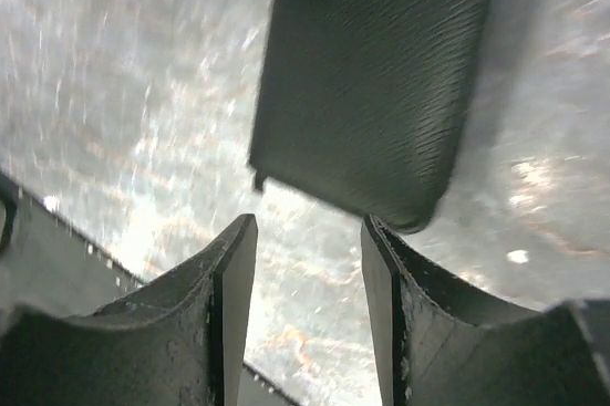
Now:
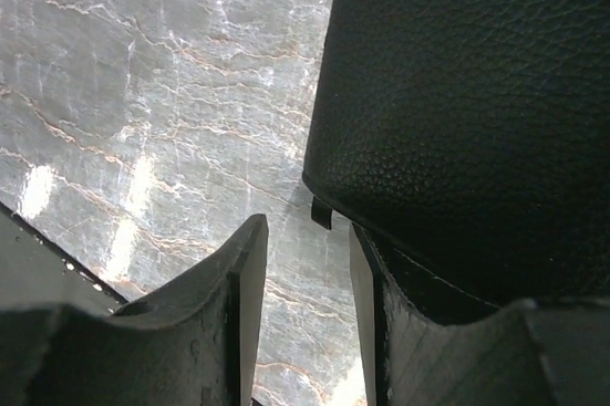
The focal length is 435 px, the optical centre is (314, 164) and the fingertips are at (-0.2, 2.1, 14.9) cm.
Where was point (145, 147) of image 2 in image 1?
[152, 155]
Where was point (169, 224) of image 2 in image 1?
[165, 209]
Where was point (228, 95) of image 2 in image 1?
[207, 118]
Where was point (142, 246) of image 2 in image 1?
[144, 228]
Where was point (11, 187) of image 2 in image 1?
[53, 191]
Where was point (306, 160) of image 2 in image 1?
[251, 152]
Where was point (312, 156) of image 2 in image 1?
[255, 148]
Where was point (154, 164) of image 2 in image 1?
[157, 166]
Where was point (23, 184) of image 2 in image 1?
[62, 187]
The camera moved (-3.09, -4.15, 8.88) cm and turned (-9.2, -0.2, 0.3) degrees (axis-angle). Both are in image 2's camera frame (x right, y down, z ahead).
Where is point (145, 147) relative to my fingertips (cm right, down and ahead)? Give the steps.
Same point in image 1: (152, 155)
Lens distortion: small
Without the rotation = (152, 155) rotated by (9.2, 0.2, -0.3) degrees = (151, 85)
Disparity in y = 85 − 147 = -62 px
Pixels from centre = 85 − 164 = -79 px
Depth = (focal length × move down − pixels from centre × move ahead) ÷ disparity = (435 × (-4.15) − (-79) × 8.88) ÷ (-62) = (-1805.25 − (-701.52)) ÷ (-62) = -1103.73 ÷ (-62) = 17.8 cm
Right of the camera = (x − centre x) × depth ÷ focal length = (145 − 314) × 17.8 ÷ 435 = -6.9 cm
Down from the camera = (y − centre y) × depth ÷ focal length = (147 − 164) × 17.8 ÷ 435 = -0.7 cm
Offset = (right, down, depth) − fingertips = (-6.9, -0.7, 17.8) − (-0.2, 2.1, 14.9) = (-6.7, -2.8, 2.9) cm
If I closed now, would that point be between the fingertips? no
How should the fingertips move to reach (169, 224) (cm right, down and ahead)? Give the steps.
Same point in image 1: (165, 209)
Lens distortion: small
Without the rotation = (165, 209) rotated by (9.2, 0.2, -0.3) degrees = (167, 140)
Disparity in y = 140 − 224 = -84 px
Pixels from centre = 140 − 164 = -24 px
Depth = (focal length × move down − pixels from centre × move ahead) ÷ disparity = (435 × (-4.15) − (-24) × 8.88) ÷ (-84) = (-1805.25 − (-213.12)) ÷ (-84) = -1592.13 ÷ (-84) = 19.0 cm
Right of the camera = (x − centre x) × depth ÷ focal length = (169 − 314) × 19.0 ÷ 435 = -6.3 cm
Down from the camera = (y − centre y) × depth ÷ focal length = (224 − 164) × 19.0 ÷ 435 = 2.6 cm
Offset = (right, down, depth) − fingertips = (-6.3, 2.6, 19.0) − (-0.2, 2.1, 14.9) = (-6.1, 0.5, 4.1) cm
If I closed now, would that point be between the fingertips? no
